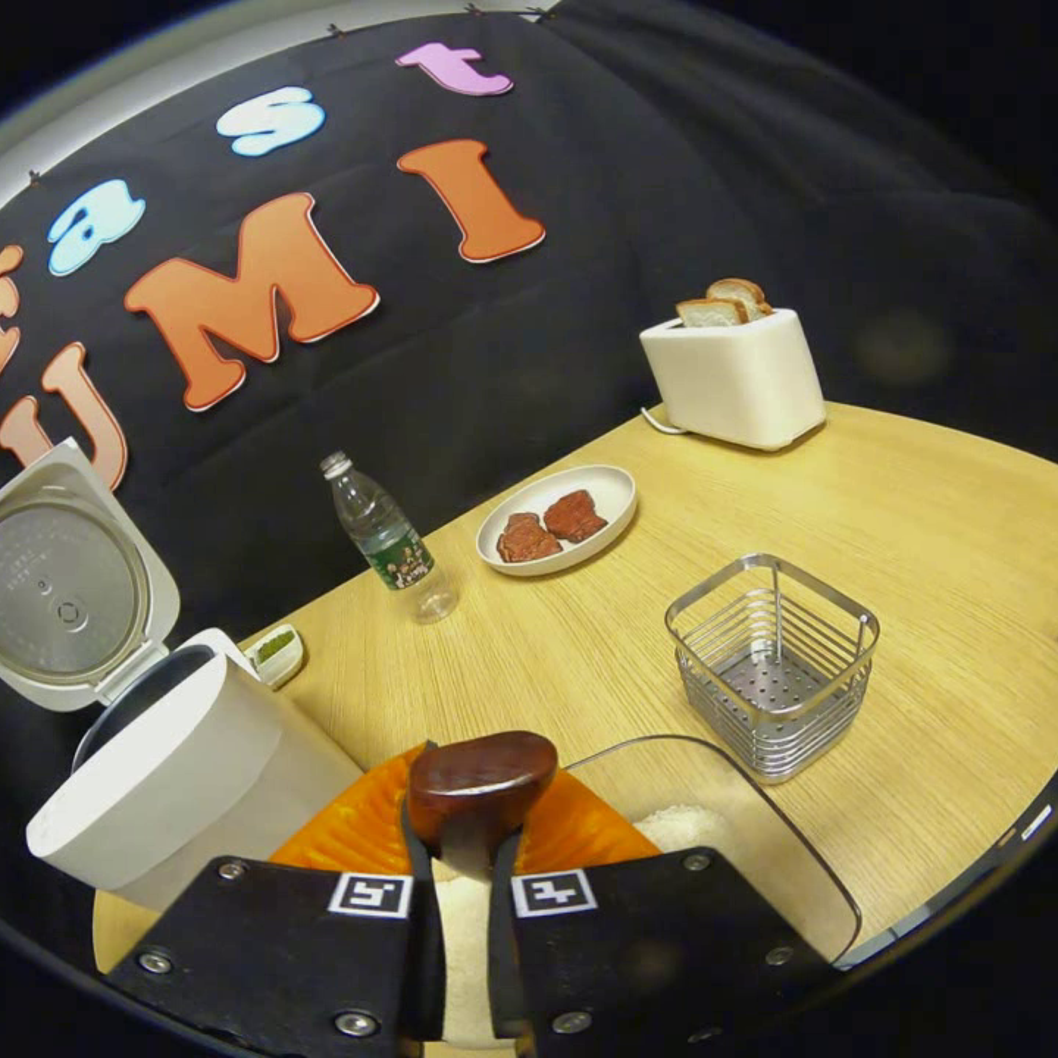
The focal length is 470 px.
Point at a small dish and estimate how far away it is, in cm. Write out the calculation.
Location: (606, 479)
Edge pixels: (479, 555), (635, 488)
Apparent size = sqrt((635 - 479)^2 + (555 - 488)^2) = 170 px
True size: about 20.2 cm
Distance from the camera = focal length * true size / apparent size = 470 * 20.2 / 170 = 55.8 cm
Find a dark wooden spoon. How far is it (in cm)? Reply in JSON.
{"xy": [482, 776], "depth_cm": 7.9}
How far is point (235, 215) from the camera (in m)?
0.514
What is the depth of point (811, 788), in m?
0.155
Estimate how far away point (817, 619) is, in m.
0.227
